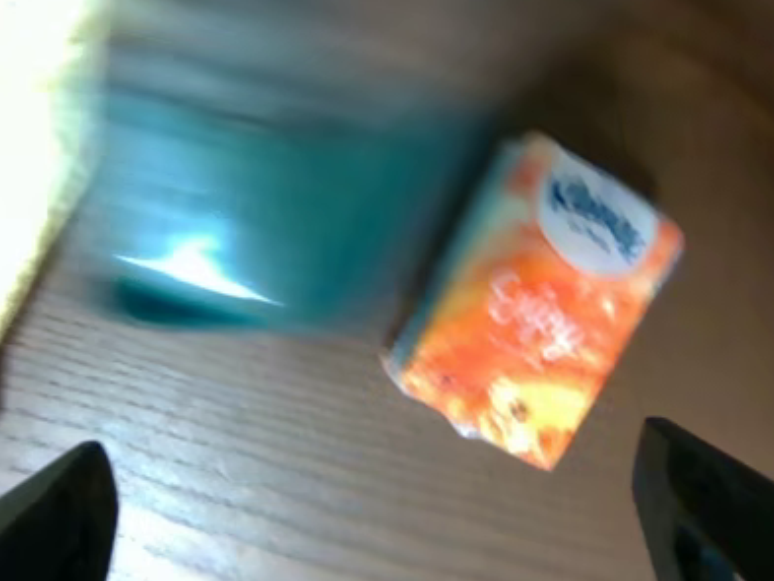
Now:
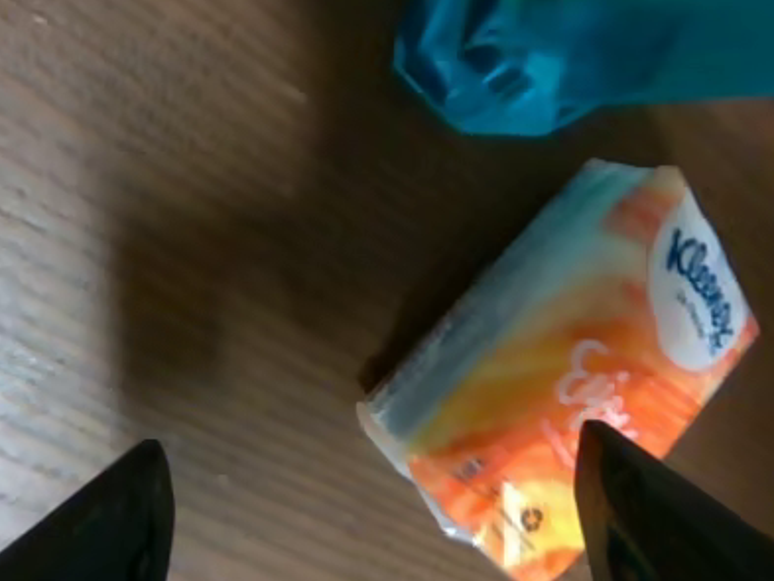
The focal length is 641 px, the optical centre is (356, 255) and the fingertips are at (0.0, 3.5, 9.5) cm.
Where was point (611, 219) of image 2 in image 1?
[509, 184]
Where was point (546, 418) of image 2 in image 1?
[492, 335]
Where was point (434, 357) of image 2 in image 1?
[418, 315]
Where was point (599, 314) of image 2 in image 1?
[508, 253]
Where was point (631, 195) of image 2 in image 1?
[518, 165]
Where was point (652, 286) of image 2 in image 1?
[543, 224]
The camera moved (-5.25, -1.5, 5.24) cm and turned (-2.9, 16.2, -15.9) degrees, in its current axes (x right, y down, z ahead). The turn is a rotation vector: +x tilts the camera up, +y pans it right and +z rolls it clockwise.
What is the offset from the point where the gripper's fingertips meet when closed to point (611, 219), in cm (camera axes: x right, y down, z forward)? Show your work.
In image 1: (509, 184)
Lens distortion: small
With the camera's turn undone = (509, 184) rotated by (2.9, -16.2, 15.9) degrees = (345, 173)
Shift in x = 345 - 611 = -266 px
Pixels from centre = 345 - 356 = -11 px
Depth = (focal length · move right - pixels from centre · move ahead) / shift = (641 · (-5.25) - (-11) · 5.24) / (-266) = (-3365.25 - (-57.64)) / (-266) = -3307.61 / (-266) = 12.4 cm
Right of the camera = (x - centre x) · depth / focal length = (611 - 356) · 12.4 / 641 = 4.9 cm
Down from the camera = (y - centre y) · depth / focal length = (219 - 255) · 12.4 / 641 = -0.7 cm
From the fingertips = (right, down, depth) - fingertips = (4.9, -0.7, 12.4) - (0.0, 3.5, 9.5) = (4.9, -4.2, 2.9) cm
Between the fingers? no
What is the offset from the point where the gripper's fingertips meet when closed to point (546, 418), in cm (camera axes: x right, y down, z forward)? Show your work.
In image 1: (492, 335)
Lens distortion: small
With the camera's turn undone = (492, 335) rotated by (2.9, -16.2, 15.9) degrees = (289, 310)
Shift in x = 289 - 546 = -257 px
Pixels from centre = 289 - 356 = -67 px
Depth = (focal length · move right - pixels from centre · move ahead) / shift = (641 · (-5.25) - (-67) · 5.24) / (-257) = (-3365.25 - (-351.08)) / (-257) = -3014.17 / (-257) = 11.7 cm
Right of the camera = (x - centre x) · depth / focal length = (546 - 356) · 11.7 / 641 = 3.5 cm
Down from the camera = (y - centre y) · depth / focal length = (418 - 255) · 11.7 / 641 = 3.0 cm
From the fingertips = (right, down, depth) - fingertips = (3.5, 3.0, 11.7) - (0.0, 3.5, 9.5) = (3.5, -0.5, 2.2) cm
Between the fingers? no
